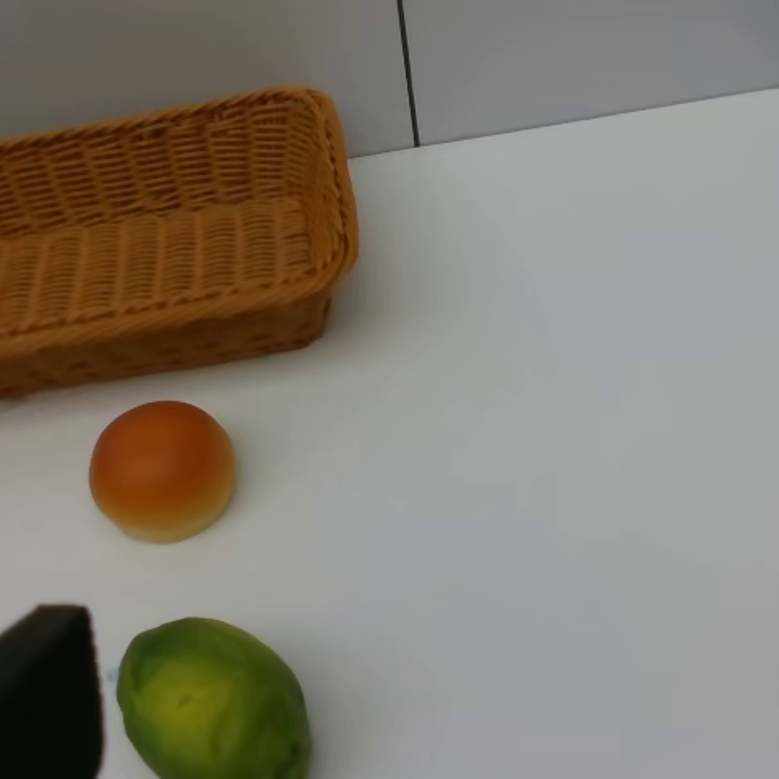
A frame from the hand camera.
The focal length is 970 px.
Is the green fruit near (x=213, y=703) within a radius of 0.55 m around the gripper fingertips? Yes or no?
yes
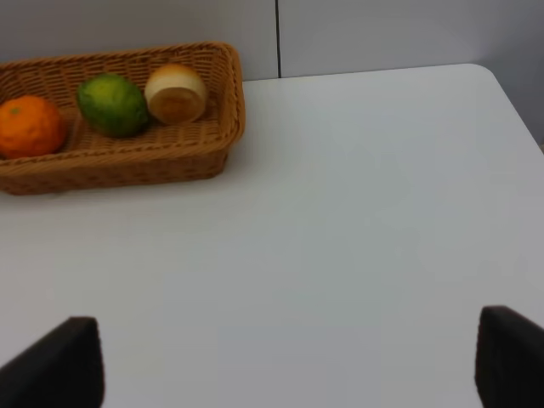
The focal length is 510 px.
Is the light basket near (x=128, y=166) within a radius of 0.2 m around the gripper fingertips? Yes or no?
no
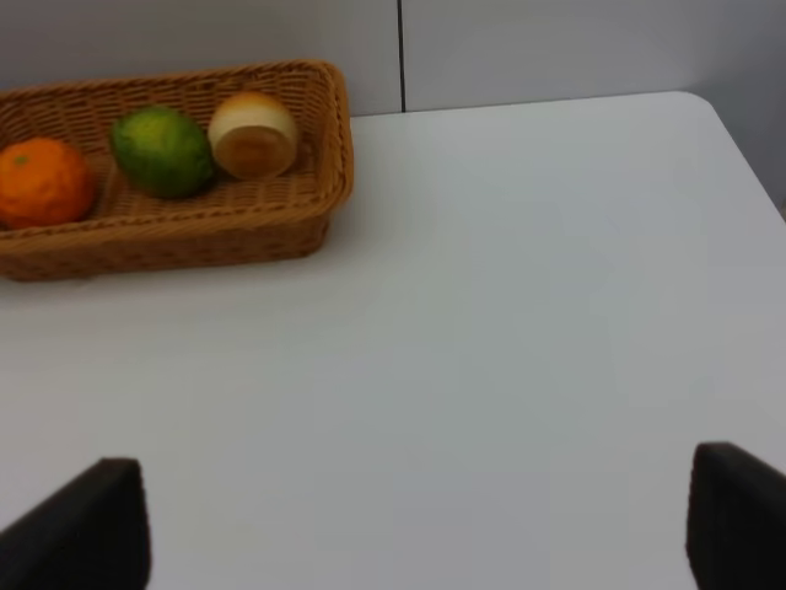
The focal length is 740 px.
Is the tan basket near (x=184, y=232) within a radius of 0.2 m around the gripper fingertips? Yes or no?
no
